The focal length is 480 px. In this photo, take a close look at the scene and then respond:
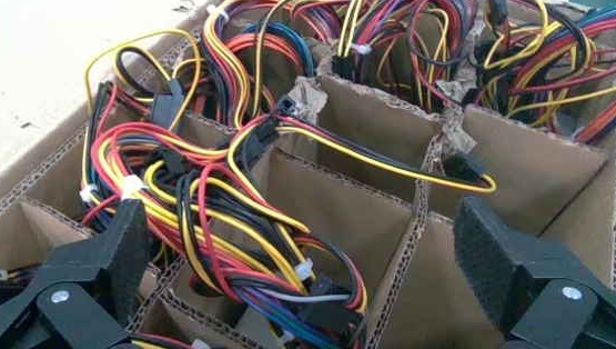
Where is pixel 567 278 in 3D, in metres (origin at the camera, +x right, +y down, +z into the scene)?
(0.060, 0.024, 0.115)

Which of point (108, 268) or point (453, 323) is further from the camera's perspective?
point (453, 323)

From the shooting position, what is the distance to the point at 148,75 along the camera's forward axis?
0.852ft

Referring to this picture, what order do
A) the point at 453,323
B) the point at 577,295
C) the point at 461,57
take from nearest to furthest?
the point at 577,295, the point at 453,323, the point at 461,57

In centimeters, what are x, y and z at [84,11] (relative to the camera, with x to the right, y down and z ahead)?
(-14.0, -10.2, 29.4)

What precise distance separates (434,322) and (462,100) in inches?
5.13

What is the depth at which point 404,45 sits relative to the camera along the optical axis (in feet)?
1.071

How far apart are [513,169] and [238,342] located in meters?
0.198

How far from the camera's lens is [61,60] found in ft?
0.843

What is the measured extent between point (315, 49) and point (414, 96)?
0.241 feet

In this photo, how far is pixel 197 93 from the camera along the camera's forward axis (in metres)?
0.282

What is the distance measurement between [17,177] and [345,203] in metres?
0.153

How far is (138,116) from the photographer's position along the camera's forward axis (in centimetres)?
25.0

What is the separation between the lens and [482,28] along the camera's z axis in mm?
325

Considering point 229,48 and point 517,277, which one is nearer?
point 517,277

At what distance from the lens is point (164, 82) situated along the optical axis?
0.265 metres

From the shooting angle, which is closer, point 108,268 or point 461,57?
point 108,268

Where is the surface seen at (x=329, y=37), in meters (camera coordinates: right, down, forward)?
(0.012, -0.085, 0.305)

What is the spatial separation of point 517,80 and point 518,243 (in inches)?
7.48

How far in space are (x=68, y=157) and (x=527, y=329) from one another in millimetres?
205

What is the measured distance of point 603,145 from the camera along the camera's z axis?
28.2 cm

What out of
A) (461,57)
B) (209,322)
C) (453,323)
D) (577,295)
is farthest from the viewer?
(461,57)

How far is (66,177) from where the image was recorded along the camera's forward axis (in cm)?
22.3
